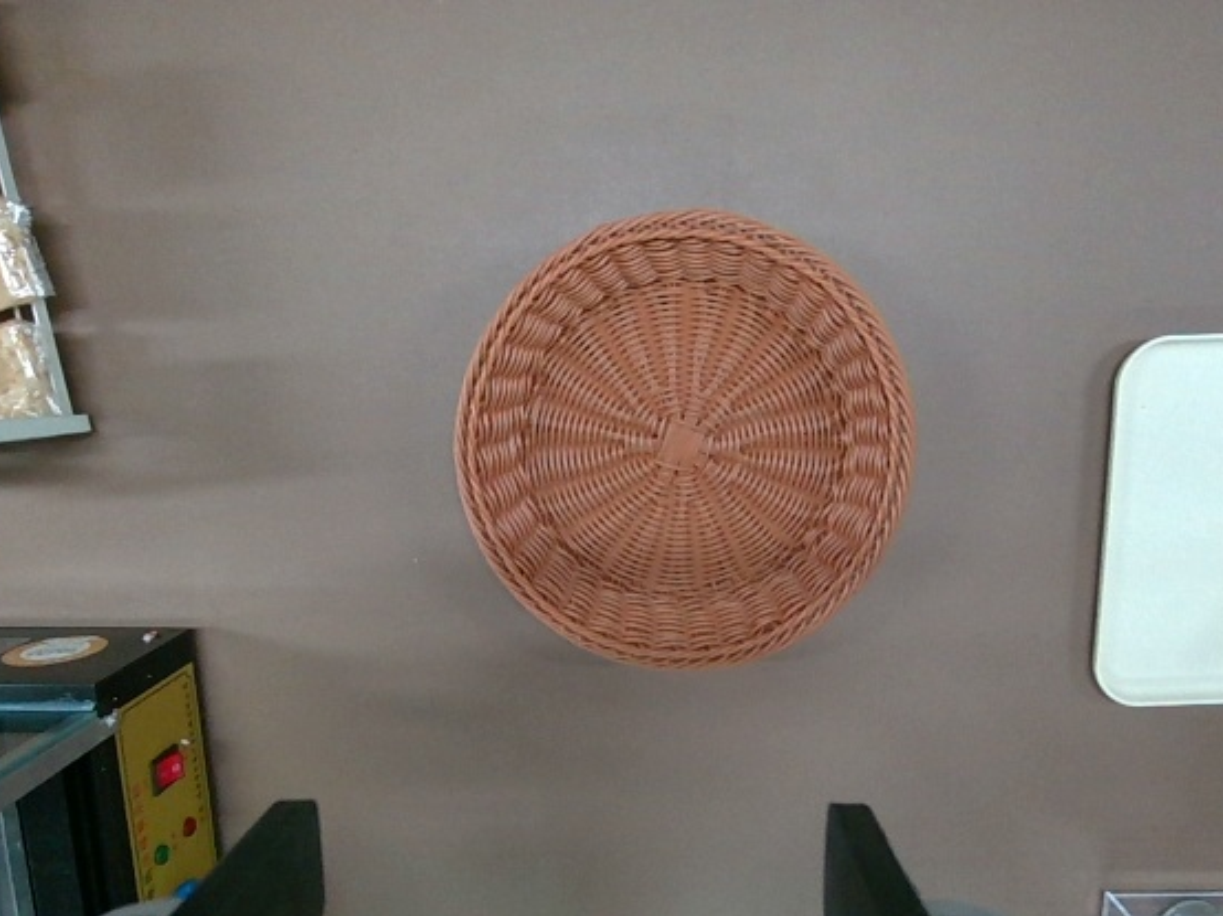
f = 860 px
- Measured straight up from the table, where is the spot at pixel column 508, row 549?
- 4.7 centimetres
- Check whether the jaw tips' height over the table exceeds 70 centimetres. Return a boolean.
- False
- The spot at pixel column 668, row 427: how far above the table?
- 1.6 centimetres
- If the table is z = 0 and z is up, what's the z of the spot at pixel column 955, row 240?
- 0.0 centimetres
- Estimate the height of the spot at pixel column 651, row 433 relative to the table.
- 1.6 centimetres
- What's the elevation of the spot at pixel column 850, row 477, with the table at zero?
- 2.8 centimetres
